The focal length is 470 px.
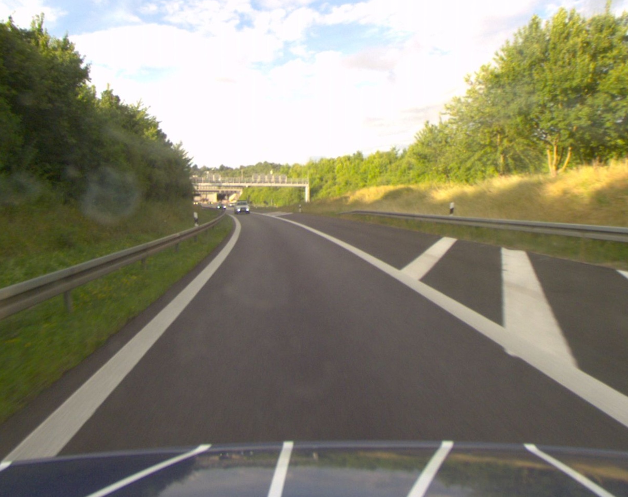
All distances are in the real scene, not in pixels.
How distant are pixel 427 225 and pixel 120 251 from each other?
13221 millimetres

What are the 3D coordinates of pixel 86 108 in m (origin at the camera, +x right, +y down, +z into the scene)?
(-9.19, -5.61, 18.04)

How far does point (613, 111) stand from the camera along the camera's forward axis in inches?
885

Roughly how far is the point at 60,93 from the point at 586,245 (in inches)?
659

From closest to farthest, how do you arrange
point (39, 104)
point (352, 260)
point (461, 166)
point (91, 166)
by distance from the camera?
point (352, 260) → point (39, 104) → point (91, 166) → point (461, 166)

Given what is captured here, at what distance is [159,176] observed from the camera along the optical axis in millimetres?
31794

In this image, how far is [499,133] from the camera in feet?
107

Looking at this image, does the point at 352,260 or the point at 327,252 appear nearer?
the point at 352,260

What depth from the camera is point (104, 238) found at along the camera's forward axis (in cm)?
1607

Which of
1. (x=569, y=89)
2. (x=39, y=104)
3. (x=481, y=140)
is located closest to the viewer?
(x=39, y=104)

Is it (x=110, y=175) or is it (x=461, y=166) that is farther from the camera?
(x=461, y=166)

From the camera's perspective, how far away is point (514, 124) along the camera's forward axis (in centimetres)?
2575

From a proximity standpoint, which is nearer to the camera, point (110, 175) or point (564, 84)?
point (110, 175)

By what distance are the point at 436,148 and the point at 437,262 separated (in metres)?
32.5

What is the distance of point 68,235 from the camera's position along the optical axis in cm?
1276

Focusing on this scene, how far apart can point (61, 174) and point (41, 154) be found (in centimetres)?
124

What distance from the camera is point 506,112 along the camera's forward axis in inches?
939

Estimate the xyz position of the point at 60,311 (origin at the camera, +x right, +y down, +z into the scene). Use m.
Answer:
(-4.03, 0.99, 7.38)

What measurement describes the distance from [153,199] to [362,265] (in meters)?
22.9

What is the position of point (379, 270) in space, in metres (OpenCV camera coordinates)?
(1.44, 0.46, 10.73)

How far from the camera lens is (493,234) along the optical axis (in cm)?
1578

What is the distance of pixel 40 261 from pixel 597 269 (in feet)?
40.0

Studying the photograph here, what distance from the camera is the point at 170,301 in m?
8.44
